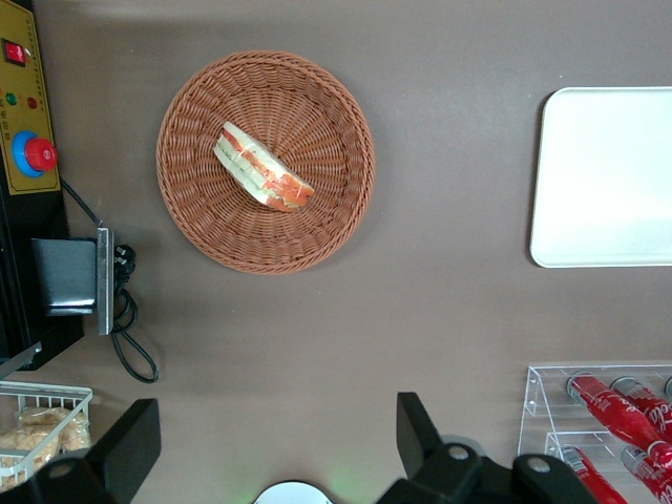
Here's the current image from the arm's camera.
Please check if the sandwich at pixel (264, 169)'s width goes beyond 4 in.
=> No
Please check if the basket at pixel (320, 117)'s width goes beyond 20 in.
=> No
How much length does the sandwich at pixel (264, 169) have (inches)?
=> 6 in
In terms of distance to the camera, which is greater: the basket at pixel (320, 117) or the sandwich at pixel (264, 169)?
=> The basket
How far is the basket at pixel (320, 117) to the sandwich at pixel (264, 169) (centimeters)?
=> 14 cm
